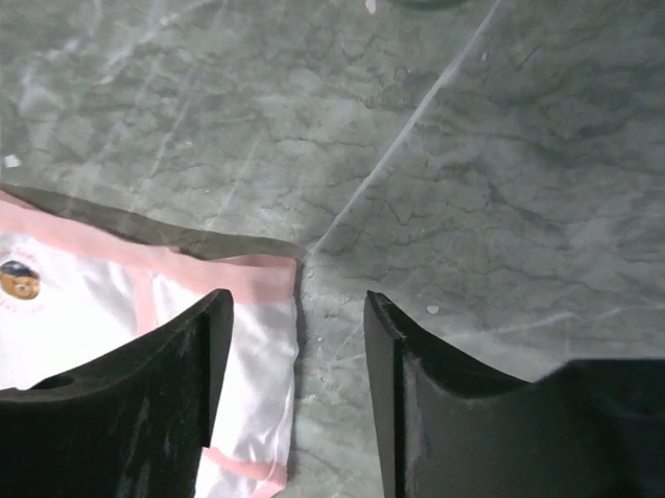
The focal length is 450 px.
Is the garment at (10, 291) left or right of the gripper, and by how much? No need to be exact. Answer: 15 centimeters to the left
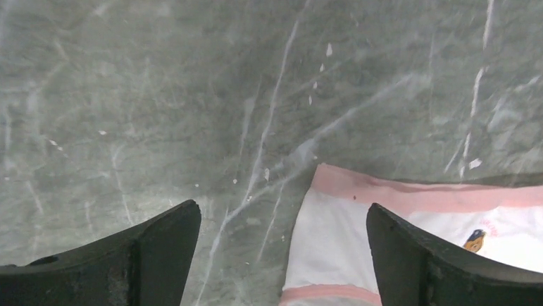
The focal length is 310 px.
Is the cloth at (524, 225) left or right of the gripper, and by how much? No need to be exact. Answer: 18 centimeters to the right
